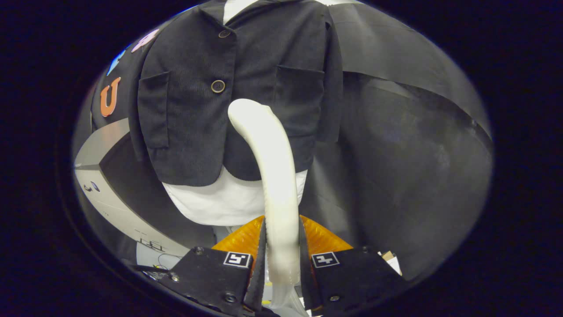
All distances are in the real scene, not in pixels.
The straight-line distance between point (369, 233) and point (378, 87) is 529 millimeters.
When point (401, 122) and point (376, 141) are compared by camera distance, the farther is point (376, 141).
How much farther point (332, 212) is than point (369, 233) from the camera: 140 millimeters.
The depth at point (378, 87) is 271 millimeters.
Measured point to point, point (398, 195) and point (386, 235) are 166 millimeters apart.
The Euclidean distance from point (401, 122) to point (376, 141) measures 102 millimeters.
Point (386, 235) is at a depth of 299 millimeters.
